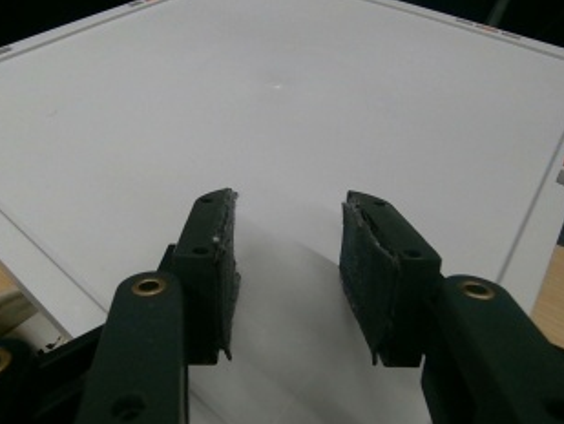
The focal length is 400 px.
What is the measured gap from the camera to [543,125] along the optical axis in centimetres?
17.4

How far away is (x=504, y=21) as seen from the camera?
1400 mm

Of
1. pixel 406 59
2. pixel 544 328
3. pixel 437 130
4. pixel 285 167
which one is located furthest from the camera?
pixel 544 328

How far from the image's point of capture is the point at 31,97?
164mm

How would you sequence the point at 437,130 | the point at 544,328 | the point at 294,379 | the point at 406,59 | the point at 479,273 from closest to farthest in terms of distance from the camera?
1. the point at 294,379
2. the point at 479,273
3. the point at 437,130
4. the point at 406,59
5. the point at 544,328

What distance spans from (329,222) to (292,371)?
4.4cm

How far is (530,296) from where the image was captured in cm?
10.3

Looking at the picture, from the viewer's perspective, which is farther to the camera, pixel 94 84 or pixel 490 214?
pixel 94 84

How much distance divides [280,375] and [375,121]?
0.113m

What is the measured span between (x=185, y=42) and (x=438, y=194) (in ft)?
0.487

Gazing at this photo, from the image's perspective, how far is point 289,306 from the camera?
0.105 m

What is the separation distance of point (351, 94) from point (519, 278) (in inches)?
4.09

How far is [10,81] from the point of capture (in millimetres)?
171

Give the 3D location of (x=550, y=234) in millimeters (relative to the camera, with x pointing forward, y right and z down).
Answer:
(129, 84, 7)

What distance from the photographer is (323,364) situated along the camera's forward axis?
95 mm

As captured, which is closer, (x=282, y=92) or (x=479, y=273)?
(x=479, y=273)

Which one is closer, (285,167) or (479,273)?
(479,273)

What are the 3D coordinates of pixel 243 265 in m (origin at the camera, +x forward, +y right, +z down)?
(0.108, -0.011, 0.015)

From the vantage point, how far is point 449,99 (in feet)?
0.601

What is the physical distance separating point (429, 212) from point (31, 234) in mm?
127

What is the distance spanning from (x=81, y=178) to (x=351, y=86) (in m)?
0.123

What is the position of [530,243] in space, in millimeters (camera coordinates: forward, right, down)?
(126, 76, 10)

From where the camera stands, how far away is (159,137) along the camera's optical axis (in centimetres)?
15.2
